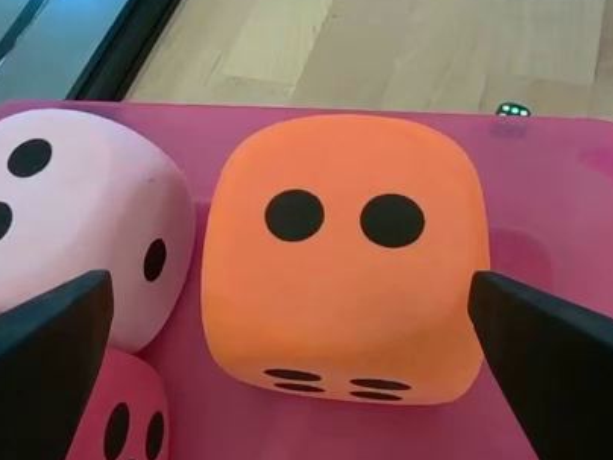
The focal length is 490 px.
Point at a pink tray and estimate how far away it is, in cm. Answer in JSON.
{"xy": [587, 240], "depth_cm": 19.1}
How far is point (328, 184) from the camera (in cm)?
14.5
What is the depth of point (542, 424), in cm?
8.4
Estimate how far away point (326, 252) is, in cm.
13.6
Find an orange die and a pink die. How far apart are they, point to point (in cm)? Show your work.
Orange die: pixel (348, 233), depth ≈ 13.7 cm
Pink die: pixel (61, 199), depth ≈ 16.6 cm
Difference across the image ≈ 9.1 cm
Depth difference = 16.6 − 13.7 = 2.9 cm
Straight-line distance = √(difference across the image² + depth difference²) = √(9.1² + 2.9²) = 9.6 cm
